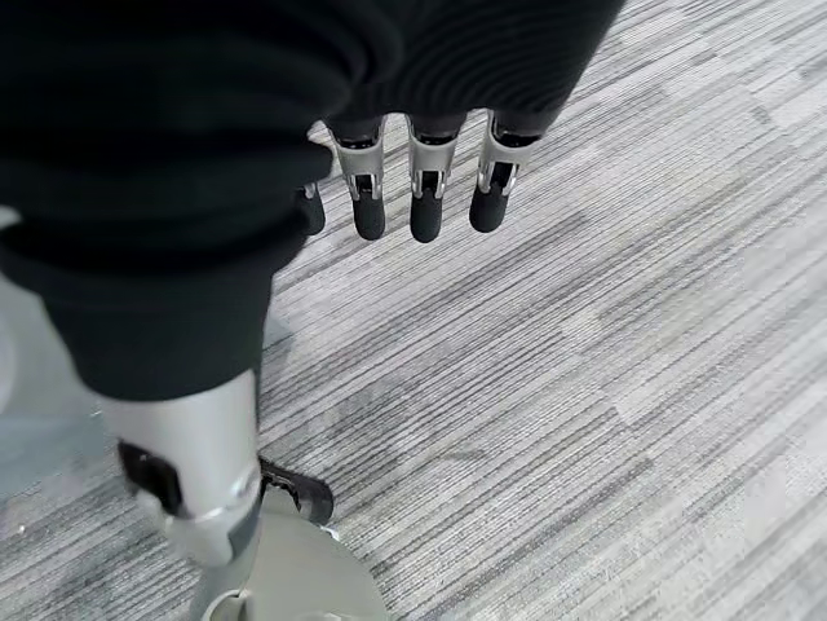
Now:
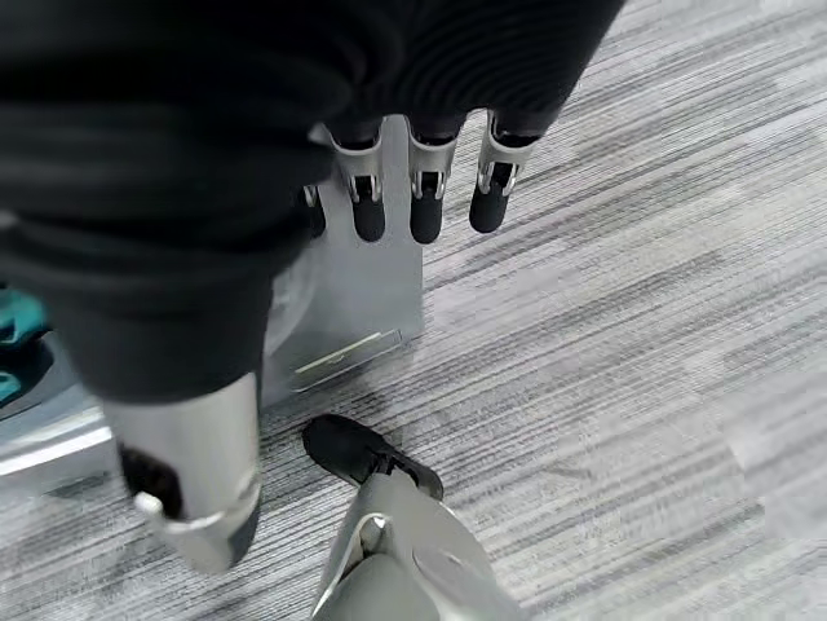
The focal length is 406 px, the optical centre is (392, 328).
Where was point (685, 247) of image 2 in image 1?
[551, 211]
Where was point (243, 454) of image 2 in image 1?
on the gripper
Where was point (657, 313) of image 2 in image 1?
[532, 280]
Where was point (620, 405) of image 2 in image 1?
[507, 378]
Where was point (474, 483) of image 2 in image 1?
[367, 484]
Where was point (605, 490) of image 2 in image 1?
[500, 468]
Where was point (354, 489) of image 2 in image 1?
hidden
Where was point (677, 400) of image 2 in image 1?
[559, 365]
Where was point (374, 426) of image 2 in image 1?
hidden
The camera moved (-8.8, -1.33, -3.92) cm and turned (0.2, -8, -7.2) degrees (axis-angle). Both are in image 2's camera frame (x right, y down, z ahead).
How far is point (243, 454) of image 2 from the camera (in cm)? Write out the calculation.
Same point in image 1: it moves with the camera, so can't triangulate
Depth ≈ 7.5 cm
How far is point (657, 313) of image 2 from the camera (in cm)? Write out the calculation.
Same point in image 1: (532, 280)
Lens distortion: small
Corrected for the turn = (532, 280) rotated by (-0.2, 8, 7.2) degrees = (604, 301)
Disparity in x = 604 - 657 = -53 px
Pixels from centre = 604 - 392 = 212 px
Depth = (focal length × move right - pixels from centre × move ahead) / disparity = (406 × (-8.8) - 212 × (-3.92)) / (-53) = (-3572.8 - (-831.04)) / (-53) = -2741.76 / (-53) = 51.7 cm
